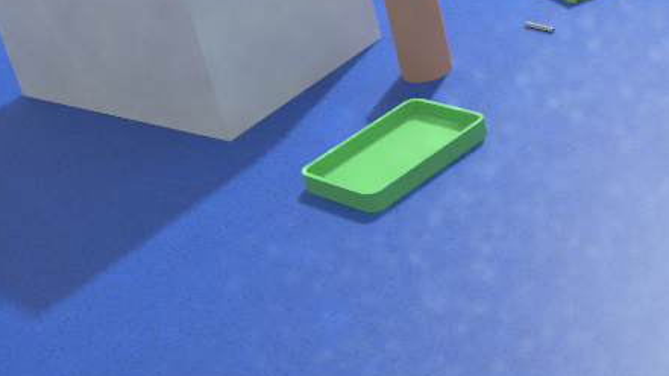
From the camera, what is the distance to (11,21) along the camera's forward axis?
47.99 inches

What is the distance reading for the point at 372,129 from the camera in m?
1.01

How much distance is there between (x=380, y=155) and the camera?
98.8 cm

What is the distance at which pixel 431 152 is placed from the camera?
0.95 metres

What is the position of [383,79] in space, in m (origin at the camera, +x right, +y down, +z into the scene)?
(0.042, -0.093, 1.112)

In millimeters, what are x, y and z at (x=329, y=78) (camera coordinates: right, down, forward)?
(-4, -96, 1141)

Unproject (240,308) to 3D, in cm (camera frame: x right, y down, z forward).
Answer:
(-6.1, 7.9, 85.6)

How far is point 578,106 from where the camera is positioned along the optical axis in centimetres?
98.6

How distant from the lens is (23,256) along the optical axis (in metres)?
0.99

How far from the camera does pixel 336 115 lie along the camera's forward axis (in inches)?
42.21

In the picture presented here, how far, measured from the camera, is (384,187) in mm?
919

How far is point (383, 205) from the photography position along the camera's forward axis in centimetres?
92.2
